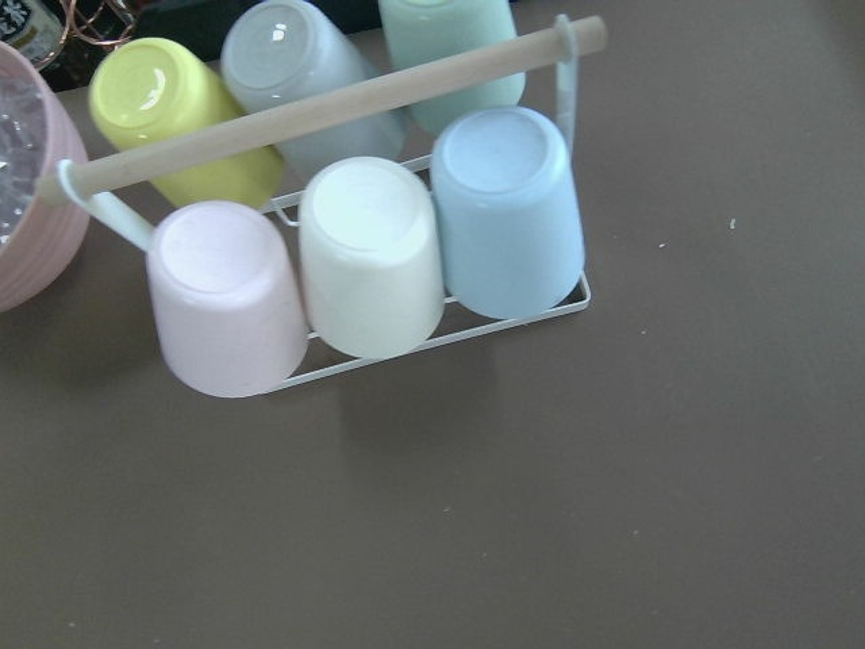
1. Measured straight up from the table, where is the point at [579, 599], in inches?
0 inches
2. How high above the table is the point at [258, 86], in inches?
6 inches
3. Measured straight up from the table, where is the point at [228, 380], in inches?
4 inches
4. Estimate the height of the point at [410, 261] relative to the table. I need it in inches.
6 inches
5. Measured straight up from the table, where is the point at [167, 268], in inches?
7 inches
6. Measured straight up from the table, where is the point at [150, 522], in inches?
0 inches
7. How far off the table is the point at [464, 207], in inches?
6 inches
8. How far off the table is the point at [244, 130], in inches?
7 inches
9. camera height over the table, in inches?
16 inches
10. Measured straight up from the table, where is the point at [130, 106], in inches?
6 inches
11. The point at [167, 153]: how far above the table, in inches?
7 inches
